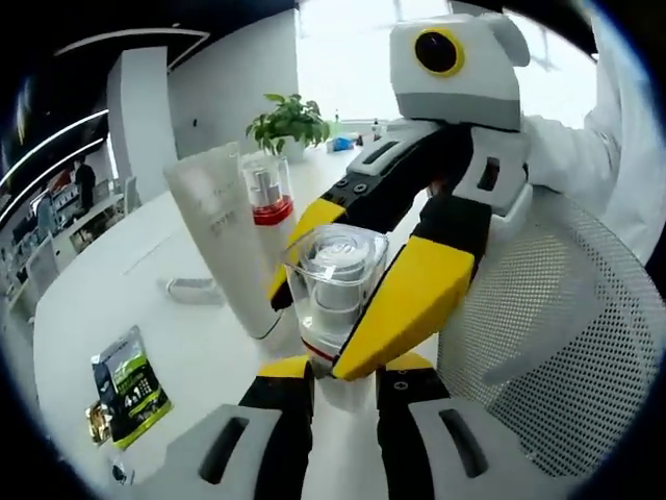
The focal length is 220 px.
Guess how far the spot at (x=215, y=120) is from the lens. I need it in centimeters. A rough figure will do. 238 cm.
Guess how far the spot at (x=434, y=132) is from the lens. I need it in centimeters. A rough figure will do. 10 cm.
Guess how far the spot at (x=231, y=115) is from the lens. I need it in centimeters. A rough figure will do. 231 cm.
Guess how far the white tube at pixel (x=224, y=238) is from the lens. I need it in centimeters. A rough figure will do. 13 cm.
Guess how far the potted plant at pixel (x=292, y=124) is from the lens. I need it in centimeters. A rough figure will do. 83 cm.
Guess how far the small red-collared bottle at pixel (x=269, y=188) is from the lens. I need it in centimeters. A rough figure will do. 16 cm.
